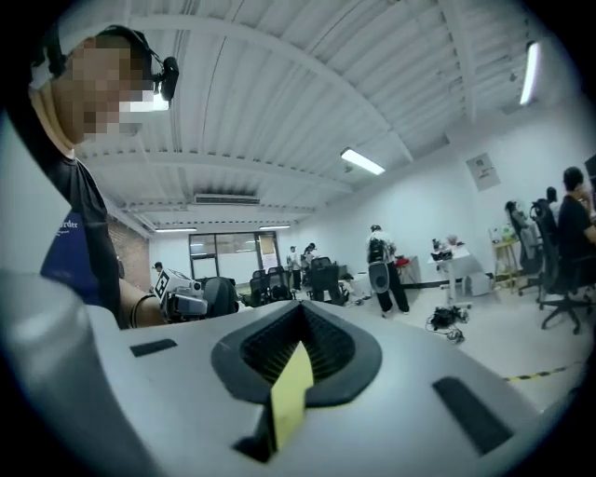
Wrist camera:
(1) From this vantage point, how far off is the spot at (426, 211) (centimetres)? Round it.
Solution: Close to 234 centimetres.
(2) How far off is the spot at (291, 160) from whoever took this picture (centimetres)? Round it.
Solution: Estimated at 247 centimetres.
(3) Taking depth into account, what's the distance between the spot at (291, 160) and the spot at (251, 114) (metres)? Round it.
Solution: My estimate is 1.18 metres.
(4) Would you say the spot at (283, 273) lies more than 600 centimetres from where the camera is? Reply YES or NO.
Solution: NO
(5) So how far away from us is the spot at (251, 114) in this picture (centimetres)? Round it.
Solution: It's roughly 139 centimetres from the lens.
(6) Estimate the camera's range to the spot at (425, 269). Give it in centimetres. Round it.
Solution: 240 centimetres or so.
